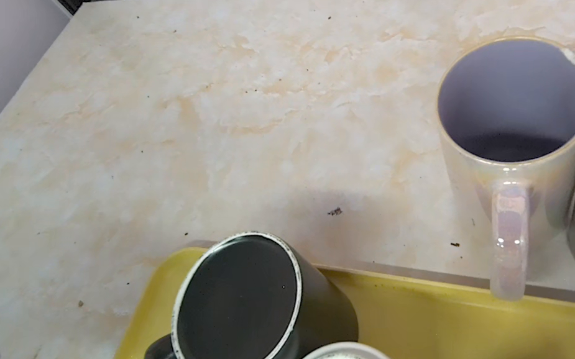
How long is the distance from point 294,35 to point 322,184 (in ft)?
0.68

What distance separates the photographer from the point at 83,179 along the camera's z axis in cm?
52.9

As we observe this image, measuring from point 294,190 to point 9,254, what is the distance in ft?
1.05

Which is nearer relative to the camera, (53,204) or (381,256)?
(381,256)

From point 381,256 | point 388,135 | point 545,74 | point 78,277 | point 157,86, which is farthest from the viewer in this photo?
point 157,86

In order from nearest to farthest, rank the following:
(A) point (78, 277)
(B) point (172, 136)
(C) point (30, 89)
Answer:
(A) point (78, 277), (B) point (172, 136), (C) point (30, 89)

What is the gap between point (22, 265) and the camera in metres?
0.50

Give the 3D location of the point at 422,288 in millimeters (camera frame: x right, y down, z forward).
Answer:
(97, 74, 287)

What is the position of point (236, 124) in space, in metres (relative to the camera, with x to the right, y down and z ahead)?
(-0.048, -0.054, 0.470)

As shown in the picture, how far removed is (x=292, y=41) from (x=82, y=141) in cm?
27.2

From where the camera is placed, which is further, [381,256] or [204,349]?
[381,256]

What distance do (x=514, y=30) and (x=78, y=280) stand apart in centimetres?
47.4

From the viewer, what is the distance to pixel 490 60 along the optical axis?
0.24 metres

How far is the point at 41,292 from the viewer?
0.47 metres

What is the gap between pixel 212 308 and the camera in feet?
0.82

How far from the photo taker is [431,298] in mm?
284

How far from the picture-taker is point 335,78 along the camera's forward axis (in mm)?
441

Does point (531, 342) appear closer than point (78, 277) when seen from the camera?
Yes

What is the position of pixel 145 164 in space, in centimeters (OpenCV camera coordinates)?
(-14.3, -1.5, 49.9)

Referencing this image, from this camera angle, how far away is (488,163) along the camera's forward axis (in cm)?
19.5

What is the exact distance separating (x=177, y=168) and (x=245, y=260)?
9.48 inches

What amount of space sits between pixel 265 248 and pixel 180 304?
0.184 ft

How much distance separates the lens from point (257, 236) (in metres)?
0.26
